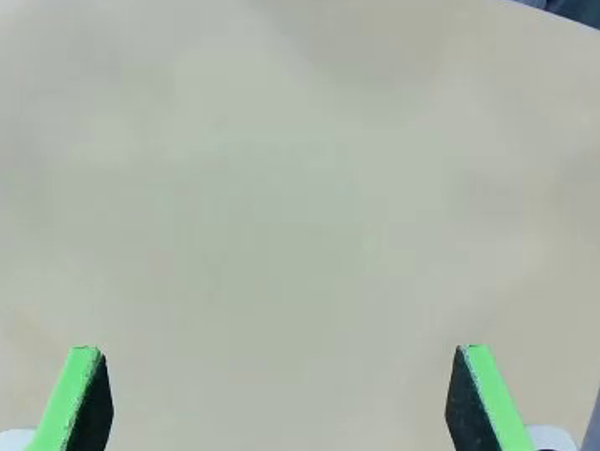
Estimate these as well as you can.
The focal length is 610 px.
[request] Tell me the distance from the camera to the surface at column 322, row 391. (in inches)
[reply] 20.2
[request] Work out how far the surface at column 170, row 279 is from the camera's viewpoint. (in inches)
[reply] 21.2
[request] So how far away from us is the surface at column 128, row 93 in this picture (inches)?
[reply] 22.5
[request] Estimate the distance from the camera to the surface at column 560, row 71. (in inches)
[reply] 21.6
[request] What depth would a depth sensor at the camera report for the surface at column 496, row 287 (inches)?
[reply] 20.4
[request] How far off is the surface at column 406, row 243 from whoever took this picture (inches)?
[reply] 20.8
[request] Compute the norm of the vector from the surface at column 550, row 386 to the surface at column 128, row 93. (in inches)
[reply] 19.0
[request] How far into the scene is the surface at column 550, row 386, counting from the camera (inches)?
[reply] 19.6
